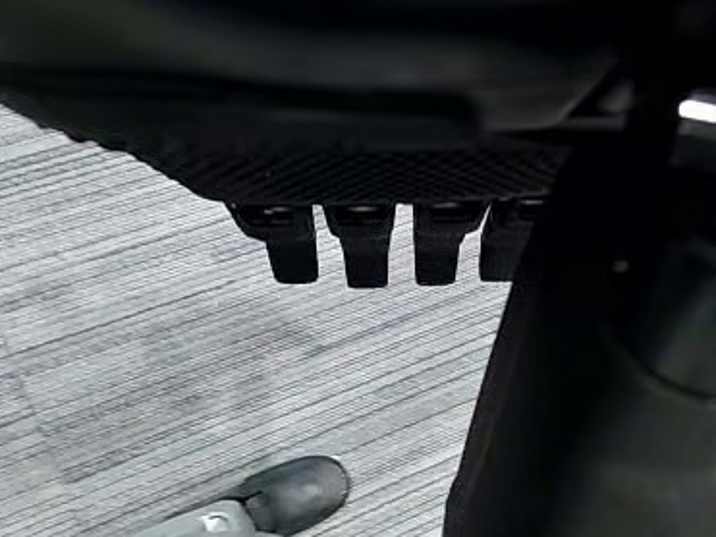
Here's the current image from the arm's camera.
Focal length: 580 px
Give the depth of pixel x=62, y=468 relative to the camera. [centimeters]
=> That's 52.5 centimeters.
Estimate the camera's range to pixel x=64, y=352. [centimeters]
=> Roughly 54.3 centimeters from the viewpoint.
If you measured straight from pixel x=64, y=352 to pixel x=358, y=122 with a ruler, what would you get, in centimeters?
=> roughly 55.1 centimeters
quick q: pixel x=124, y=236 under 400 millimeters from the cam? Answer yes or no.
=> No.
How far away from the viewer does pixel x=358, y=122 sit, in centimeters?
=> Around 6.7 centimeters.
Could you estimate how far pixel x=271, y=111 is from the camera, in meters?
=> About 0.067 meters from the camera.
